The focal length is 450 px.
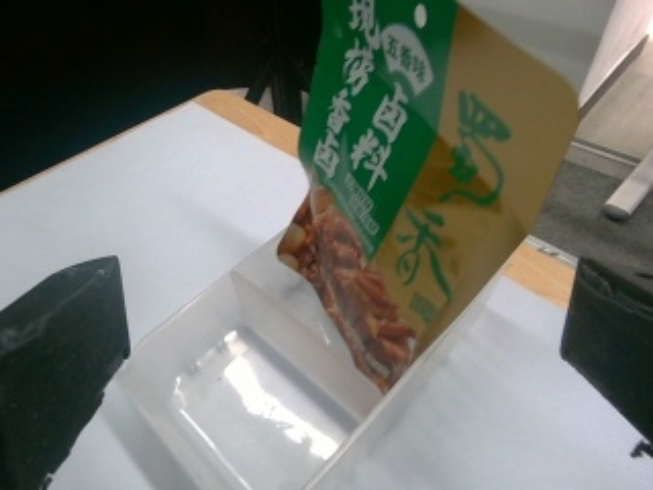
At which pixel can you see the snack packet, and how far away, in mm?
[405,174], 203 mm

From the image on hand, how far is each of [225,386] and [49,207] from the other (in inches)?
11.41

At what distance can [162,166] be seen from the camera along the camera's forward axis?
0.478 m

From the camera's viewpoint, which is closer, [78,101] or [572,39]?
[78,101]

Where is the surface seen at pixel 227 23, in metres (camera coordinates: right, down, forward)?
(-0.314, -0.701, 1.385)

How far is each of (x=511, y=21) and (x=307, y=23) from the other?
2.227ft

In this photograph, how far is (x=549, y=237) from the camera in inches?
49.83

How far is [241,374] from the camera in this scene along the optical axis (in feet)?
1.003

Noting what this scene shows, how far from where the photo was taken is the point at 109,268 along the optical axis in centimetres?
7.8

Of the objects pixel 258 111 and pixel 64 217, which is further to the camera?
pixel 258 111

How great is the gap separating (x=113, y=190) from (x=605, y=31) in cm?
148.0

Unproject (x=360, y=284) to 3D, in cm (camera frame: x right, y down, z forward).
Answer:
(1.8, 2.2, 25.0)

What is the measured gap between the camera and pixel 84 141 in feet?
3.961

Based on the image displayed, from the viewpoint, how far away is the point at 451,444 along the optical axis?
27.0cm

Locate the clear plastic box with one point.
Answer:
(272, 399)

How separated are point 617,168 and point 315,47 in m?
1.038

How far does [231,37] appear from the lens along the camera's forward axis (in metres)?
1.424

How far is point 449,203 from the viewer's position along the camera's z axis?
18.1 centimetres

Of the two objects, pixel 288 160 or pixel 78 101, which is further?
pixel 78 101
